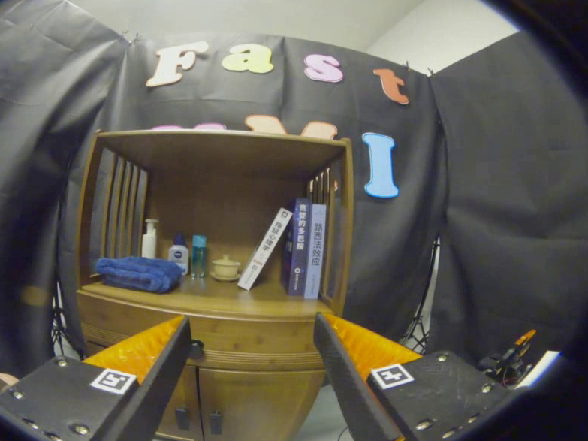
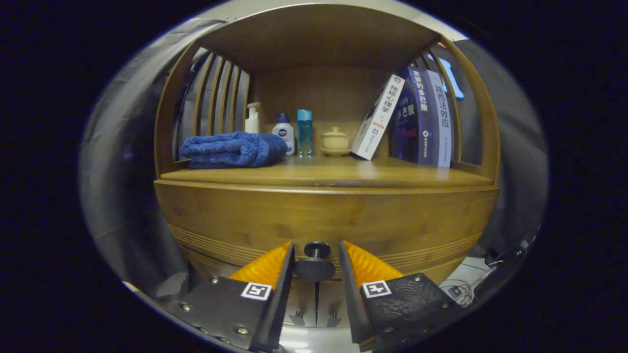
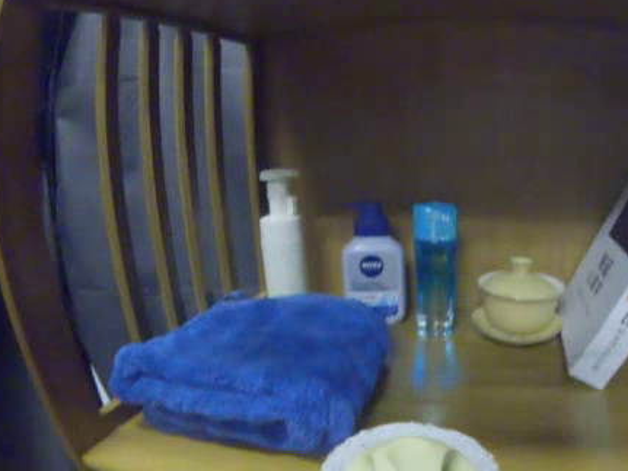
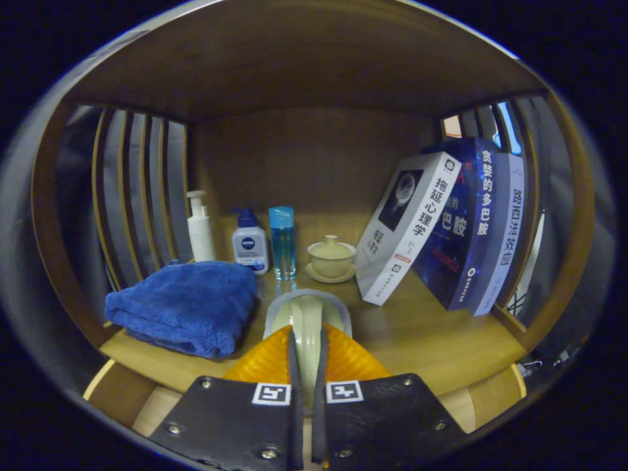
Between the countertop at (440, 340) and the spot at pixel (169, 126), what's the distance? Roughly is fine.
About 23 in
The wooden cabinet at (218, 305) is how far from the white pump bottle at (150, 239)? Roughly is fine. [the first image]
About 14 in
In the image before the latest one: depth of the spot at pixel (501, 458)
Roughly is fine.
About 10 in
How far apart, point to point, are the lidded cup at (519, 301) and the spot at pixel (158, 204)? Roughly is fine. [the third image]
About 13 in
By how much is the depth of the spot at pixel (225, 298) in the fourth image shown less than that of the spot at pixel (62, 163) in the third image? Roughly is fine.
18 in
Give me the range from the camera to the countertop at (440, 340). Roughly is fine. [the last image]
About 8 in
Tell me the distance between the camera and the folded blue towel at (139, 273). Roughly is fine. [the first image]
About 17 in
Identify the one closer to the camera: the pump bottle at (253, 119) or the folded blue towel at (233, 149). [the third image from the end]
The folded blue towel
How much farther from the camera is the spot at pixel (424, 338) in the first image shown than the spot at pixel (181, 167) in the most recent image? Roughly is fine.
27 in
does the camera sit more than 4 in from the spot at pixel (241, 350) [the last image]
Yes
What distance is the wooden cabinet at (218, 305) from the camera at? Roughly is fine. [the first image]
About 18 in
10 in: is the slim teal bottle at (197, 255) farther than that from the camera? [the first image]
Yes
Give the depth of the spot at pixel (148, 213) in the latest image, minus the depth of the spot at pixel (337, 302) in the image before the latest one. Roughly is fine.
-5 in
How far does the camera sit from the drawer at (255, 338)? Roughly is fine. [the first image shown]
About 16 in
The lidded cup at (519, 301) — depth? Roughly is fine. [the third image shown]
About 15 in
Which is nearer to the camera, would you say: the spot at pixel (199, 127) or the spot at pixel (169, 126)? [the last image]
The spot at pixel (169, 126)
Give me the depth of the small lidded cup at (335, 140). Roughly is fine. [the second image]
About 15 in
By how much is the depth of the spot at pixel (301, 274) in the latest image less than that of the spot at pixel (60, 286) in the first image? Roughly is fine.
8 in
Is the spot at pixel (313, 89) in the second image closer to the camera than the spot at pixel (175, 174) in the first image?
Yes
